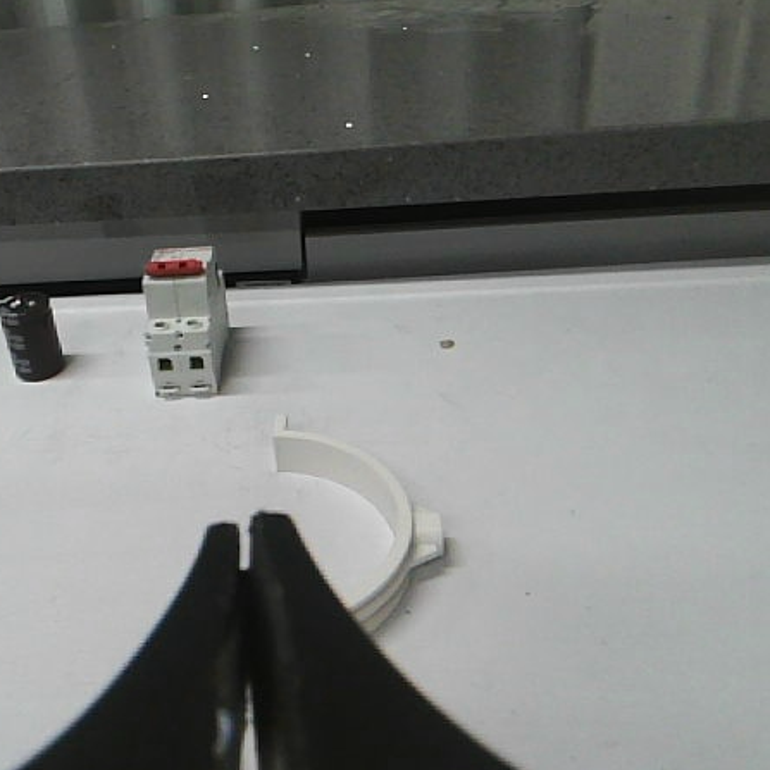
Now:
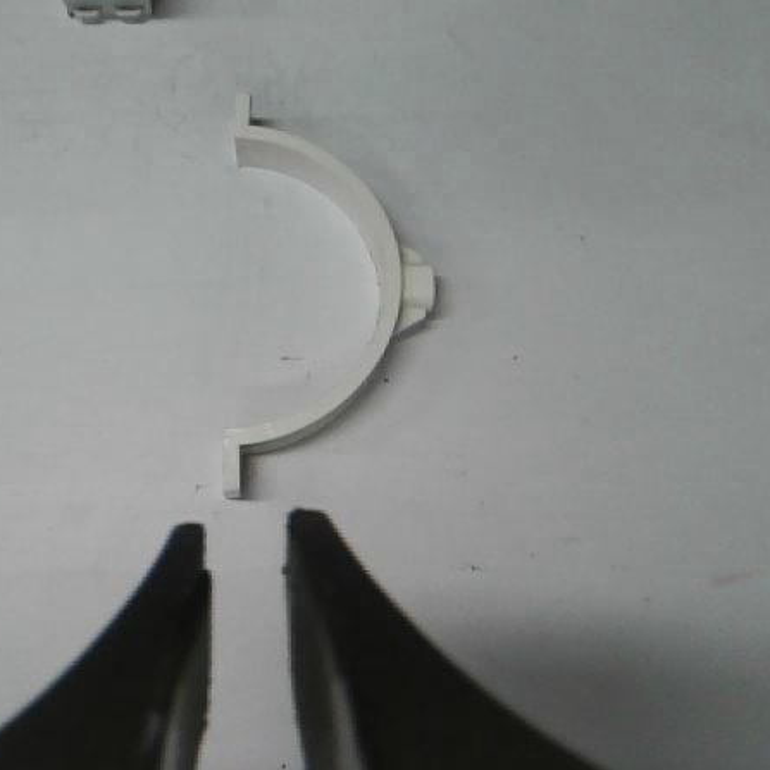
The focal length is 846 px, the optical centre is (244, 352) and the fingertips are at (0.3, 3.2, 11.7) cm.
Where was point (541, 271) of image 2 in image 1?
[539, 534]
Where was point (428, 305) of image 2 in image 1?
[437, 544]
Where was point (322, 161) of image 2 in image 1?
[344, 448]
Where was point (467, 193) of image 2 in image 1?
[468, 485]
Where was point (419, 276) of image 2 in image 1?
[427, 519]
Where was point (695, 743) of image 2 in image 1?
out of view
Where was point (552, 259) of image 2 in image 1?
[547, 526]
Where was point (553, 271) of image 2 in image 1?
[550, 534]
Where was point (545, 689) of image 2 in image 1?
out of view
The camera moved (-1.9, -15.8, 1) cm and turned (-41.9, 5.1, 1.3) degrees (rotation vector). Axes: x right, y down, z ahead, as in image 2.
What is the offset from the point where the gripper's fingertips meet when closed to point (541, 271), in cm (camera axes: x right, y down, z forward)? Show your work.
Match in image 1: (539, 534)
Lens distortion: small
With the camera's turn undone = (539, 534) rotated by (41.9, -5.1, -1.3) degrees = (482, -135)
Shift in y = -135 - 271 = -406 px
Pixels from centre = -135 - 352 = -487 px
Depth = (focal length × move down - pixels from centre × move ahead) / shift = (846 × (-15.8) - (-487) × 1) / (-406) = (-13366.8 - (-487)) / (-406) = -12879.8 / (-406) = 31.7 cm
Right of the camera = (x - centre x) × depth / focal length = (541 - 244) × 31.7 / 846 = 11.1 cm
Down from the camera = (y - centre y) × depth / focal length = (271 - 352) × 31.7 / 846 = -3.0 cm
Offset = (right, down, depth) - fingertips = (11.1, -3.0, 31.7) - (0.3, 3.2, 11.7) = (10.8, -6.2, 20.0) cm
Would closing now pinch that exact spot? no
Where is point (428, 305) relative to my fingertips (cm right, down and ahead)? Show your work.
Match in image 1: (437, 544)
Lens distortion: small
With the camera's turn undone = (437, 544) rotated by (41.9, -5.1, -1.3) degrees = (370, -122)
Shift in y = -122 - 305 = -427 px
Pixels from centre = -122 - 352 = -474 px
Depth = (focal length × move down - pixels from centre × move ahead) / shift = (846 × (-15.8) - (-474) × 1) / (-427) = (-13366.8 - (-474)) / (-427) = -12892.8 / (-427) = 30.2 cm
Right of the camera = (x - centre x) × depth / focal length = (428 - 244) × 30.2 / 846 = 6.6 cm
Down from the camera = (y - centre y) × depth / focal length = (305 - 352) × 30.2 / 846 = -1.7 cm
Offset = (right, down, depth) - fingertips = (6.6, -1.7, 30.2) - (0.3, 3.2, 11.7) = (6.3, -4.9, 18.5) cm
Would closing now pinch that exact spot? no
